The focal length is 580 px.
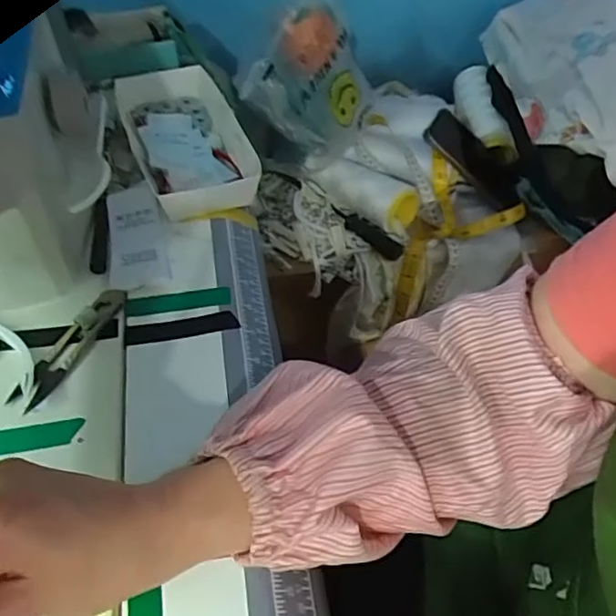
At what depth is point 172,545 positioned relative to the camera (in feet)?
0.866

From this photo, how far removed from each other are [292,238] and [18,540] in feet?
1.763

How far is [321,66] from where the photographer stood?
67.5cm

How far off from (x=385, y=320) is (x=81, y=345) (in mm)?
454

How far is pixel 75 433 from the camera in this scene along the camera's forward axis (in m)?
0.361

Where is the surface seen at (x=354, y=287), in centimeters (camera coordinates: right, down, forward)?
(5.7, -2.5, 71.4)

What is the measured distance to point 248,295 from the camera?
44.8 centimetres

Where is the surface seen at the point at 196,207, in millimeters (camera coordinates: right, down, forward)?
(-92, -83, 480)

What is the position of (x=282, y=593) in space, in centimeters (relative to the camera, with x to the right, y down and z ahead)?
(-1.4, 14.9, 30.5)

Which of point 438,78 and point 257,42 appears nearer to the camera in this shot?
point 257,42

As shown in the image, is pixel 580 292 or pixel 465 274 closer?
pixel 580 292

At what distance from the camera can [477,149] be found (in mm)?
805

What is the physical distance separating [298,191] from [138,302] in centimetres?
39.7

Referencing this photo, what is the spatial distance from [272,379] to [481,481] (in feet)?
0.419

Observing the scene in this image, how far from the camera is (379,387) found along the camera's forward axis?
31.9 centimetres

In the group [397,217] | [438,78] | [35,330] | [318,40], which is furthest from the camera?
[438,78]

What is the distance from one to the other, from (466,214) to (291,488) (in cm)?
55.4

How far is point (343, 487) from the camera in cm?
27.2

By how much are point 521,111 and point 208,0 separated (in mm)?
433

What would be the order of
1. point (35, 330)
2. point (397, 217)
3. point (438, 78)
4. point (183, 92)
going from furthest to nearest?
point (438, 78)
point (397, 217)
point (183, 92)
point (35, 330)

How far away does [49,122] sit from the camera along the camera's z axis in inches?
15.42

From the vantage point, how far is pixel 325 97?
69.3cm

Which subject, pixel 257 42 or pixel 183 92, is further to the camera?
pixel 257 42
